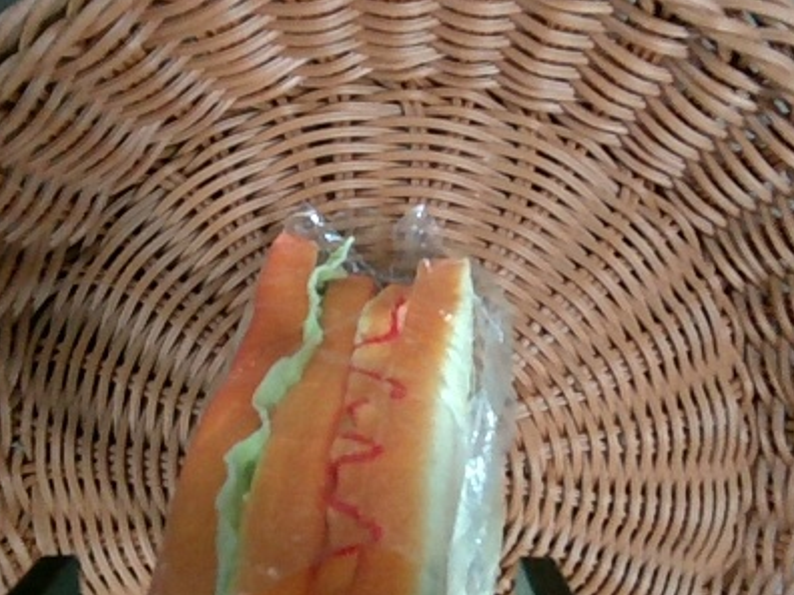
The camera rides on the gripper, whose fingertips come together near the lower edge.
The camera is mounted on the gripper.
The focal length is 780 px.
Right or left: which way to slide the gripper toward the basket at x=758, y=341?
Answer: right
If the hand keeps moving straight where it points, how far until the fingertips are level with the basket at x=758, y=341? In millimetres, please. Leave out the unit.
Answer: 64
Compute the distance between the fingertips and the sandwich at x=325, y=509. In millimetres, please. Leave out the unit.
Answer: 47
